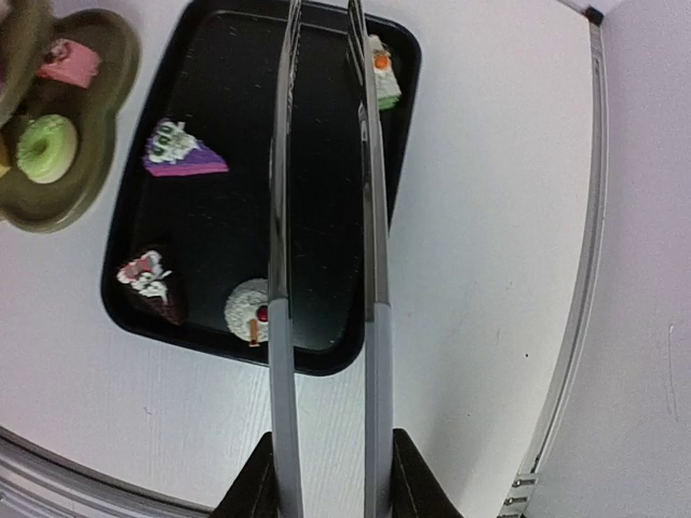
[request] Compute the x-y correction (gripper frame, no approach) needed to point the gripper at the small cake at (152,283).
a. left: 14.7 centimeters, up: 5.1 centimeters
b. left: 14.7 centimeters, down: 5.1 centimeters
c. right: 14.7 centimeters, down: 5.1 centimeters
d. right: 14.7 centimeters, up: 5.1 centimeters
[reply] b.
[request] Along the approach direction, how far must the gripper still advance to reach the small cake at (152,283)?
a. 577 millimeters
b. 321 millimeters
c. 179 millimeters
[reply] c.
